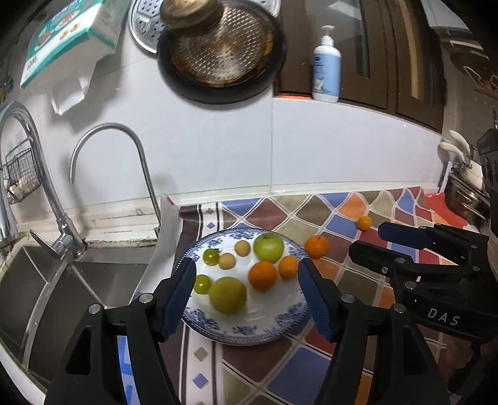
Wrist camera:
Prompt: Should a rope on the thin faucet at (109, 125) be pulled leftwards to centre it in the frame?
(A) no
(B) yes
Response: (A) no

Prompt: If a visual-servo error is the orange at (261, 276)'s pixel position minus the thin faucet at (109, 125)'s, does the x part of that error point left or right?
(A) right
(B) left
Response: (A) right

